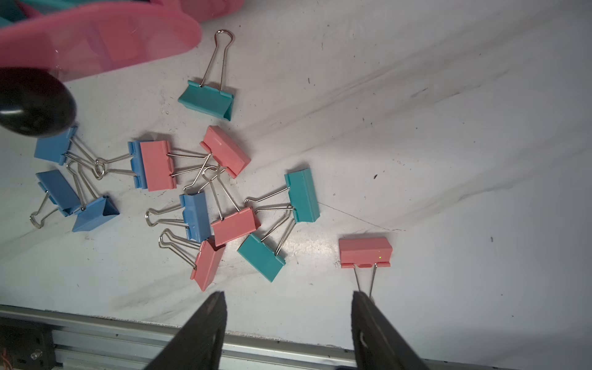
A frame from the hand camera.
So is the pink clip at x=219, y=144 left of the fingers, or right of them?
left
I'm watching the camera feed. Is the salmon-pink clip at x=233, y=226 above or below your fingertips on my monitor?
above
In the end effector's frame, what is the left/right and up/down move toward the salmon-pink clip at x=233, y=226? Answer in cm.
left 6.1, down 4.9
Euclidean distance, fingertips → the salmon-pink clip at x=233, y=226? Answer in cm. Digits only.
14.1
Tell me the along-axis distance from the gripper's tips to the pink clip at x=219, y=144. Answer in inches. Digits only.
5.6
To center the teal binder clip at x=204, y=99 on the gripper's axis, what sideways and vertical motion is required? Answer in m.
left 0.086, up 0.067
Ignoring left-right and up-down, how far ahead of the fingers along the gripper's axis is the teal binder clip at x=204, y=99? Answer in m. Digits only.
0.159
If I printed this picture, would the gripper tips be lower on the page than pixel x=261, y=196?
yes
